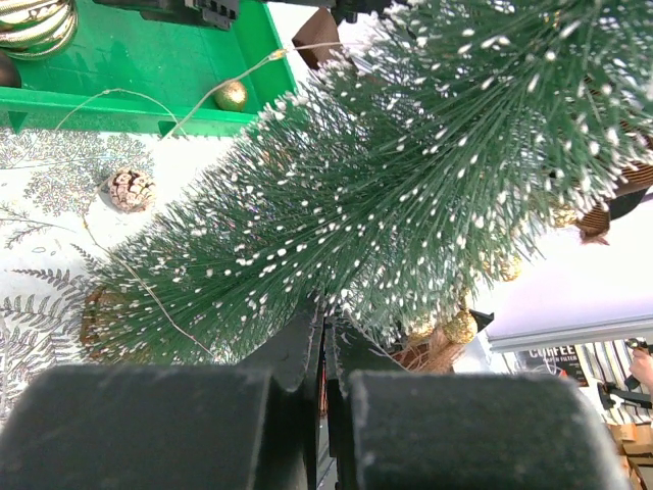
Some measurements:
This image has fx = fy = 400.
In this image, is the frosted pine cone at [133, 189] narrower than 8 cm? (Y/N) Y
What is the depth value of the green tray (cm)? approximately 44.1 cm
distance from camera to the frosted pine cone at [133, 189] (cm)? approximately 35.6 cm
